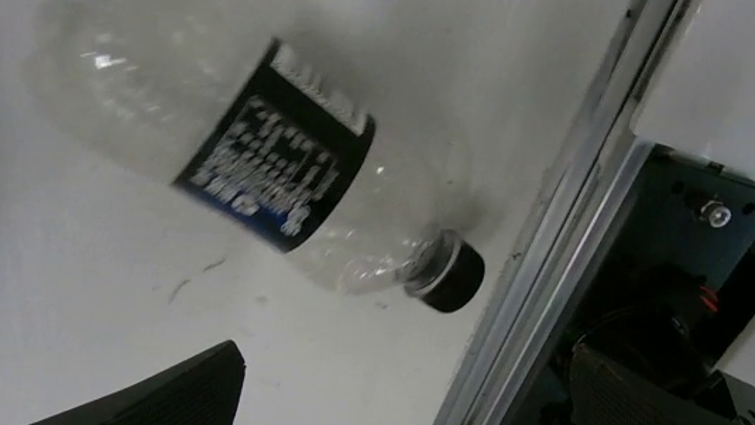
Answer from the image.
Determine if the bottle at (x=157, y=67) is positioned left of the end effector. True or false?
true

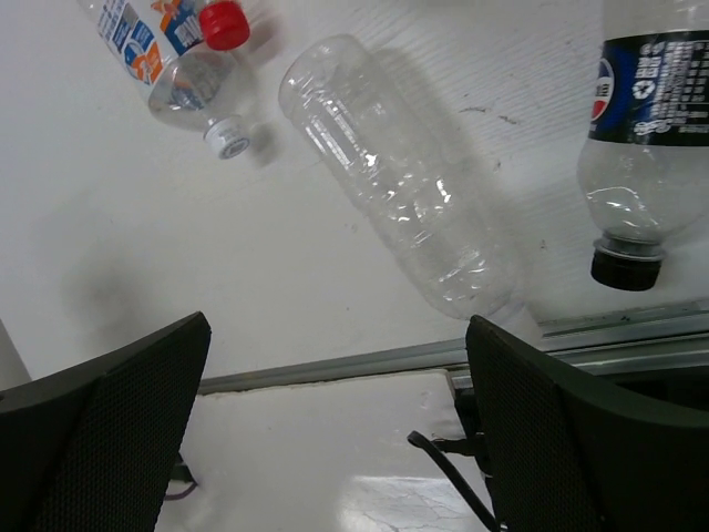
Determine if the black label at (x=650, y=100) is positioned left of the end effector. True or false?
false

